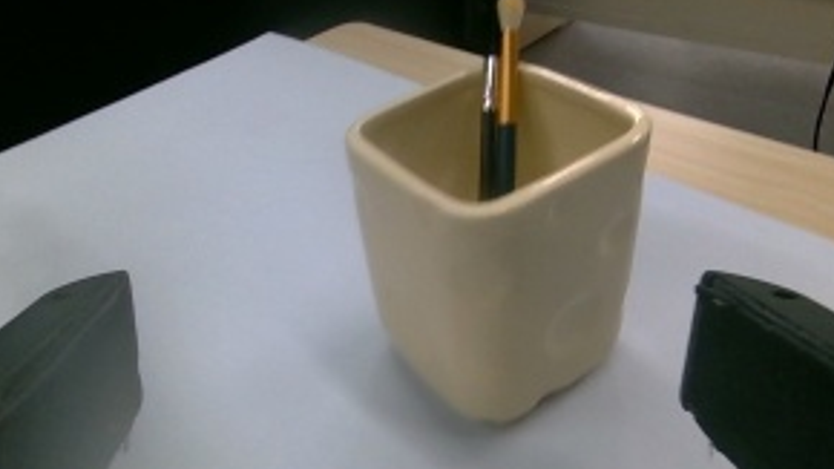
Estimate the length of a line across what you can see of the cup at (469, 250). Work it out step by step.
Real size ≈ 9.8 cm
Edges: (370, 268), (636, 221)
Size in the image = √((636 - 370)² + (268 - 221)²) = 270 px
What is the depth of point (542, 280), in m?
0.199
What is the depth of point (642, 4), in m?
1.364
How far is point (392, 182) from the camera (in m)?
0.201
